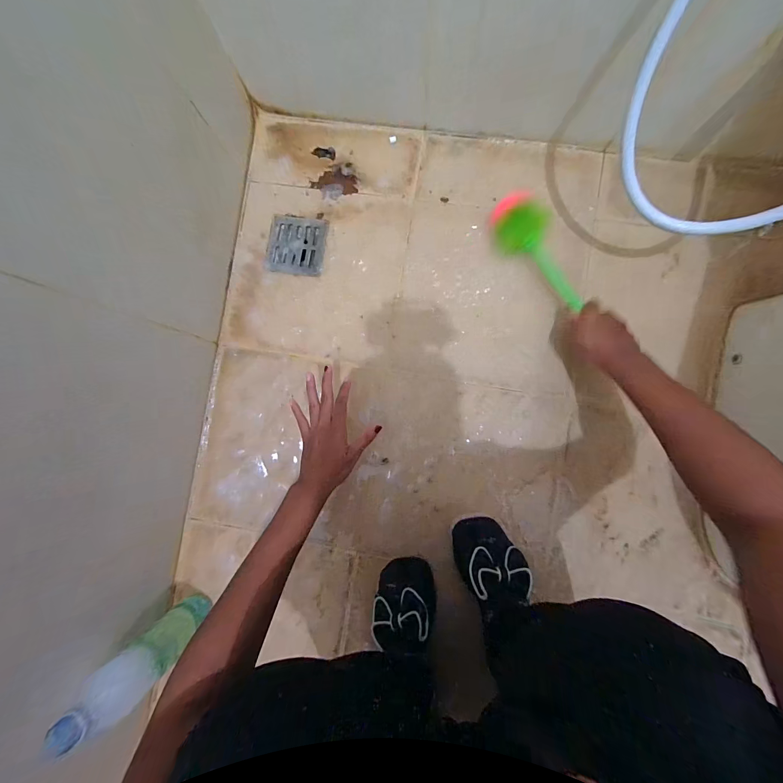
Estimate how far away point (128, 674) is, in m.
0.44
